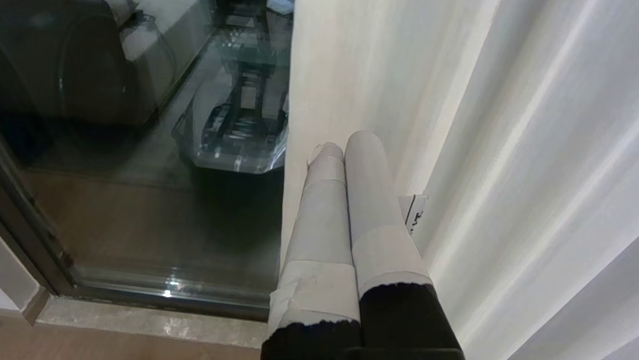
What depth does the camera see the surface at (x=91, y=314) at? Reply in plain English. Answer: Close to 112.9 cm.
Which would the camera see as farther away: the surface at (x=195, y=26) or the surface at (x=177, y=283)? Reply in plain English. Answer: The surface at (x=177, y=283) sits farther back.
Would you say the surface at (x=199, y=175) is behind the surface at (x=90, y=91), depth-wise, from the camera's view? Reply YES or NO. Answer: YES.
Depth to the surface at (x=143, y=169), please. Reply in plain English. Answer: That's 76.6 cm.
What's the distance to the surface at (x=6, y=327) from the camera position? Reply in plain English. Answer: Looks like 110.3 cm.
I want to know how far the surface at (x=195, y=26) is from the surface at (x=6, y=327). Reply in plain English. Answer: ~115.4 cm
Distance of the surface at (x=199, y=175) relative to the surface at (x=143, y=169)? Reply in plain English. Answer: About 11.9 cm, straight-line.
